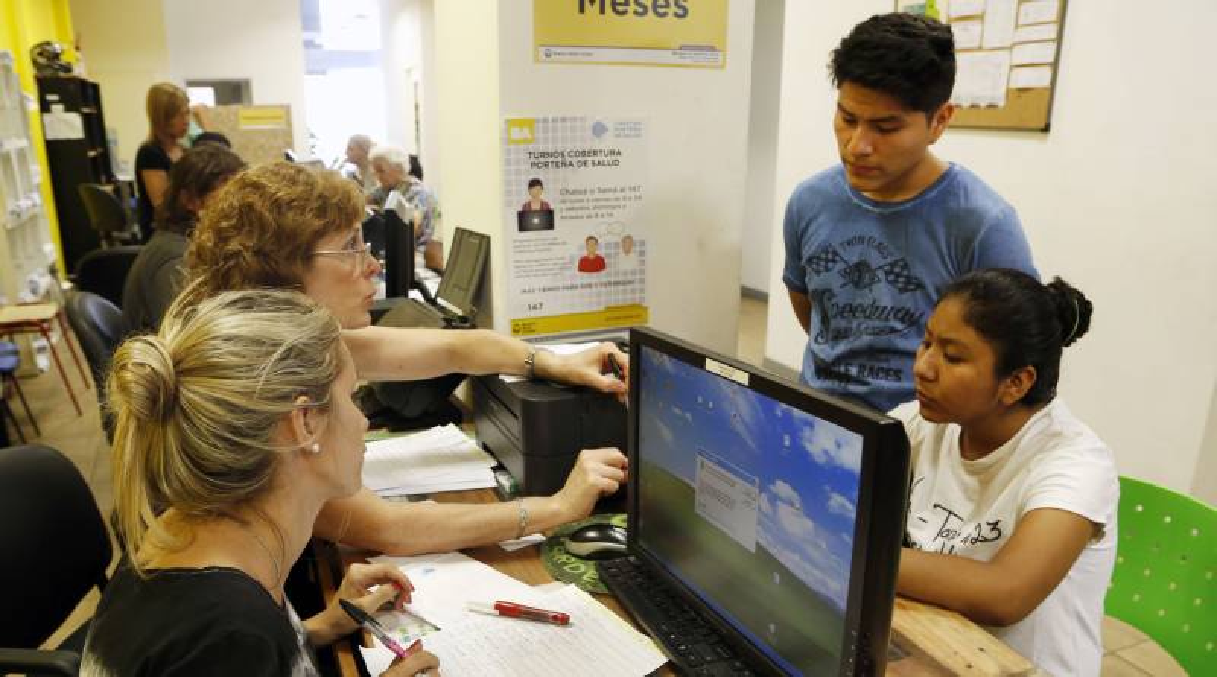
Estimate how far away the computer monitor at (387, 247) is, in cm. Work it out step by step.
Edges: (386, 209), (393, 298)
Physical size ≈ 26.5 cm
Apparent size = √((393 - 386)² + (298 - 209)²) = 89 px
Focal length ≈ 820 px
Distance from the camera = focal length · physical size / apparent size = 820 · 26.5 / 89 = 244.2 cm
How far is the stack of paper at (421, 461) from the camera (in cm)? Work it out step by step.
Edges: (362, 477), (496, 463)
Physical size ≈ 26.8 cm
Apparent size = √((496 - 362)² + (477 - 463)²) = 135 px
Distance from the camera = focal length · physical size / apparent size = 820 · 26.8 / 135 = 162.8 cm
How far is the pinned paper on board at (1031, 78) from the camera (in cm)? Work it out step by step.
Edges: (1009, 78), (1053, 75)
Physical size ≈ 15.6 cm
Apparent size = √((1053 - 1009)² + (78 - 75)²) = 44 px
Distance from the camera = focal length · physical size / apparent size = 820 · 15.6 / 44 = 290.7 cm
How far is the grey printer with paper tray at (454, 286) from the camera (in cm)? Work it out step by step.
Edges: (378, 321), (488, 321)
Physical size ≈ 26.6 cm
Apparent size = 488 - 378 = 110 px
Distance from the camera = focal length · physical size / apparent size = 820 · 26.6 / 110 = 198.3 cm
